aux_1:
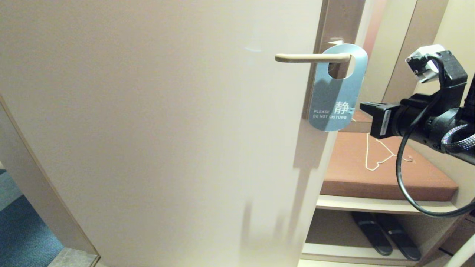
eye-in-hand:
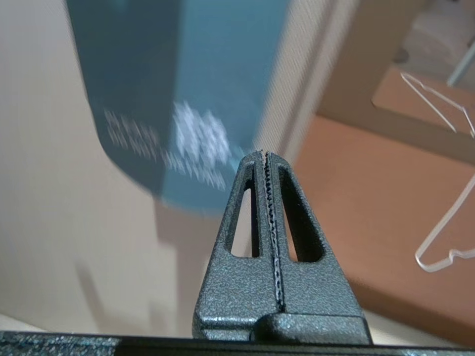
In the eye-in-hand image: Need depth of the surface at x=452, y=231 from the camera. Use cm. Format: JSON {"answer_cm": 64.5}
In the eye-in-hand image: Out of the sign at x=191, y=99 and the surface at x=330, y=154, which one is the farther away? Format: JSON {"answer": "surface at x=330, y=154"}
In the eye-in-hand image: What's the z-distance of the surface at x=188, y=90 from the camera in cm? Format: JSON {"answer_cm": 13.1}
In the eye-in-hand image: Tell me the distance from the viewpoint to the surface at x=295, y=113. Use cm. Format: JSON {"answer_cm": 19.0}
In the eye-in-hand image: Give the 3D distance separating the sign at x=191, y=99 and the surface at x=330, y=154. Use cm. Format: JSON {"answer_cm": 65.6}
